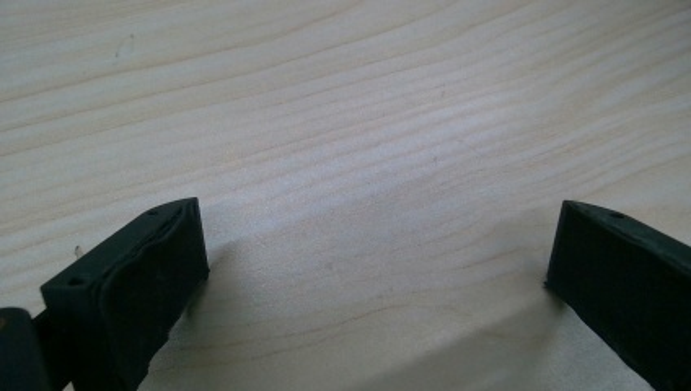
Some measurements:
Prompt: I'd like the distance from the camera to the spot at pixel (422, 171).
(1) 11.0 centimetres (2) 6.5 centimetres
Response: (1) 11.0 centimetres

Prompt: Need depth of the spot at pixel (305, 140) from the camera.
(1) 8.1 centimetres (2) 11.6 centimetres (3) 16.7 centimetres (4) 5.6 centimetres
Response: (2) 11.6 centimetres

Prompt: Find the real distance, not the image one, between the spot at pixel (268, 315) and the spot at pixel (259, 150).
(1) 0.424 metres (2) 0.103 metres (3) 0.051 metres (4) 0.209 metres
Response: (3) 0.051 metres

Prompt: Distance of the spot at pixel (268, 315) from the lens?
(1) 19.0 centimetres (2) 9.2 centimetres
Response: (2) 9.2 centimetres

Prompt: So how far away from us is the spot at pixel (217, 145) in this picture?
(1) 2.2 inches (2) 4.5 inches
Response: (2) 4.5 inches

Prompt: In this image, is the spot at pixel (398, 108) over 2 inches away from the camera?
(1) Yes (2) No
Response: (1) Yes

